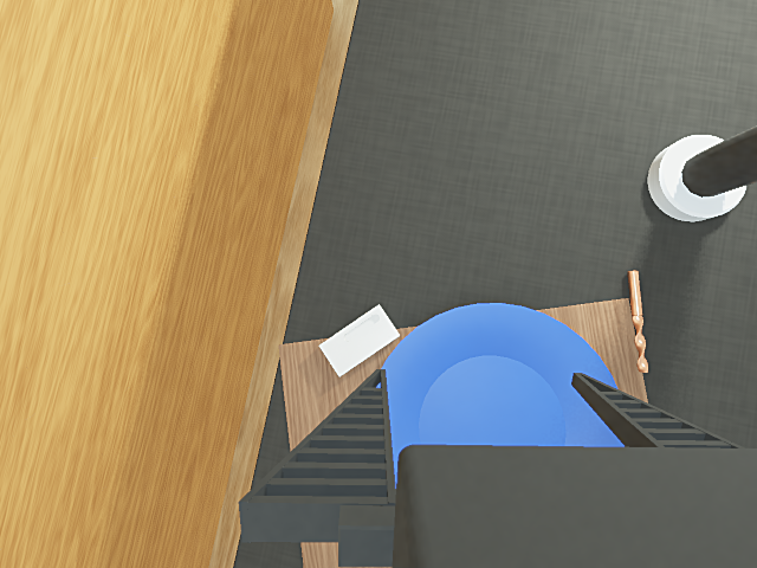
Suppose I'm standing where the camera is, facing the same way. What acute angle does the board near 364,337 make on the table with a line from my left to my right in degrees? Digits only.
34
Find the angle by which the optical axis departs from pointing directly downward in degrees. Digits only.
5
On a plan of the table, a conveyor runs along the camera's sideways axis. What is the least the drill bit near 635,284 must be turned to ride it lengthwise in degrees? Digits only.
87
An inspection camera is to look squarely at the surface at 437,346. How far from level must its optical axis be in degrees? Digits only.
79
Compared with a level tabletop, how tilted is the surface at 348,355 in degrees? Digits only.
0
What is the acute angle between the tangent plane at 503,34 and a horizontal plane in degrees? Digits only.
0
